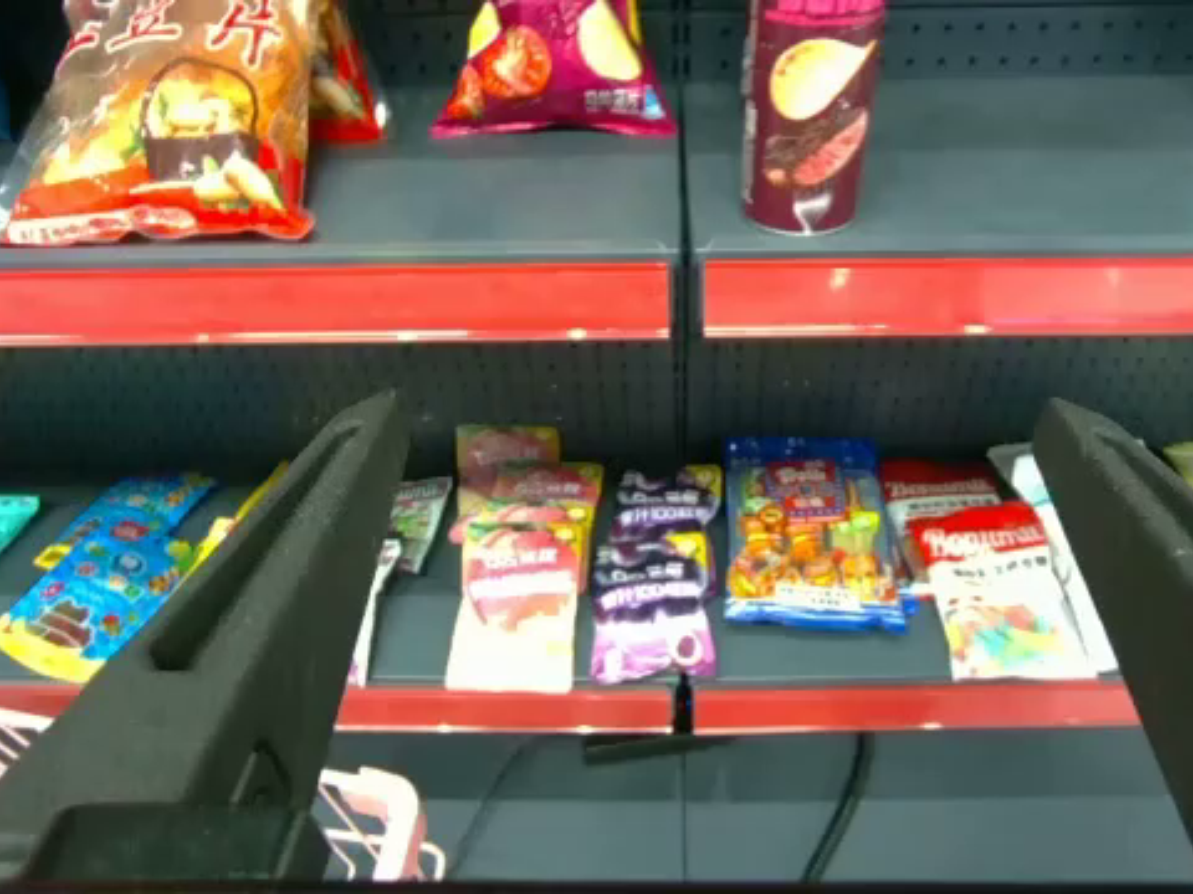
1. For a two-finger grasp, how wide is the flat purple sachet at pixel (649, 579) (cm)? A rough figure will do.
Just about 11 cm.
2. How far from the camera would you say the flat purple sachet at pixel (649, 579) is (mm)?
That's 757 mm.
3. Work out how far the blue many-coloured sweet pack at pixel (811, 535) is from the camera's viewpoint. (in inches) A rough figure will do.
The blue many-coloured sweet pack at pixel (811, 535) sits about 30 in away.
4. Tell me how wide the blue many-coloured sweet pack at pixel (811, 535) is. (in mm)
The blue many-coloured sweet pack at pixel (811, 535): about 148 mm.
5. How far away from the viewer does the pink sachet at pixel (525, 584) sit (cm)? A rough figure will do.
73 cm, roughly.
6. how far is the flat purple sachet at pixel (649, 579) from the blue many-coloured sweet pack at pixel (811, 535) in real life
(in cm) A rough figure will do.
Just about 16 cm.
